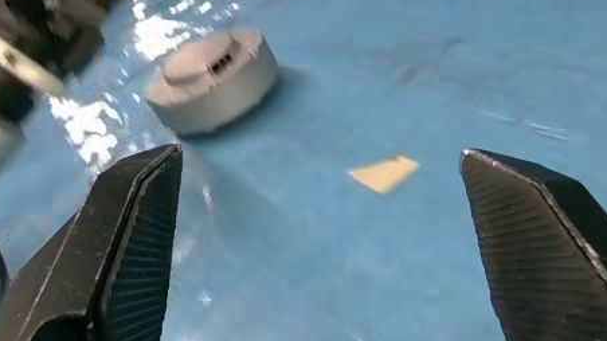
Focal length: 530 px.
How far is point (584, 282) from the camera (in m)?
0.066
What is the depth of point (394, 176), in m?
0.247
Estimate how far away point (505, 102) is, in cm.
25.4
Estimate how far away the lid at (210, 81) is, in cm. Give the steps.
Real size ≈ 9.2 cm
Endpoints: (153, 111), (272, 51)
Size in pixels = sqrt((272 - 153)^2 + (111 - 51)^2) = 133 px
Depth = focal length * real size / size in pixels = 530 * 9.2 / 133 = 36.7 cm
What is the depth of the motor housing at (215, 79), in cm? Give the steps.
Real size ≈ 9.2 cm
Endpoints: (153, 110), (272, 51)
Size in pixels = sqrt((272 - 153)^2 + (110 - 51)^2) = 133 px
Depth = focal length * real size / size in pixels = 530 * 9.2 / 133 = 36.7 cm
